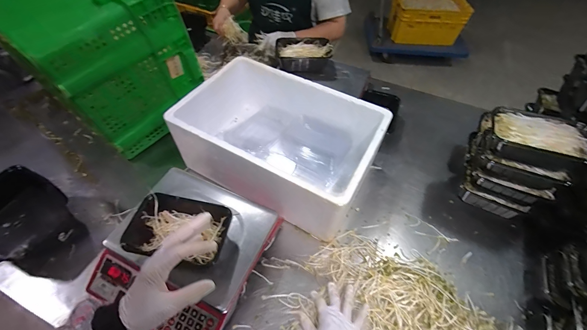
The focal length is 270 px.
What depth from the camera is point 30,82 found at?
0.979m

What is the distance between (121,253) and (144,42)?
48.6cm

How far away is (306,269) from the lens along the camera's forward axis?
24.95 inches

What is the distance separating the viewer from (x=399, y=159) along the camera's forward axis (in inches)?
33.70

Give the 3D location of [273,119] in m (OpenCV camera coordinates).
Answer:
(-0.062, -0.139, 0.837)

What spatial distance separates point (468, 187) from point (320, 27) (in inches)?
30.89

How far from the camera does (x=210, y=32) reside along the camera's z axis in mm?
1328

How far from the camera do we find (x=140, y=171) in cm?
81.9

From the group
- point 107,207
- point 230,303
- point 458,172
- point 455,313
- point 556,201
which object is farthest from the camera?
point 458,172

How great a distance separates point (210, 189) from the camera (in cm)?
64.7

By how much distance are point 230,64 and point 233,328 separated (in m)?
0.657

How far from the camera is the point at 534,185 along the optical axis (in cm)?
61.5

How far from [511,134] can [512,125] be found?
0.027 metres

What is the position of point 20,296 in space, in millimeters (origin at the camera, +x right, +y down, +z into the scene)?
(-598, 288, 599)

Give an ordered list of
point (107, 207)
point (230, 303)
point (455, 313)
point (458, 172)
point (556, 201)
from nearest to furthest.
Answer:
point (230, 303)
point (455, 313)
point (556, 201)
point (107, 207)
point (458, 172)

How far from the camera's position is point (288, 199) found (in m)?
0.656

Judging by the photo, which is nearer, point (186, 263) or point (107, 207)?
point (186, 263)

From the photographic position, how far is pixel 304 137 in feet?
2.721

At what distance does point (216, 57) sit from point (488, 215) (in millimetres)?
1110

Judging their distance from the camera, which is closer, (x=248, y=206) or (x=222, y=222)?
(x=222, y=222)

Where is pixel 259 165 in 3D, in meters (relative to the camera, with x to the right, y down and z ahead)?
(-0.073, 0.001, 0.592)

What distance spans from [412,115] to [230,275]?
2.649 feet

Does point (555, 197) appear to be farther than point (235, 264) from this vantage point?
Yes
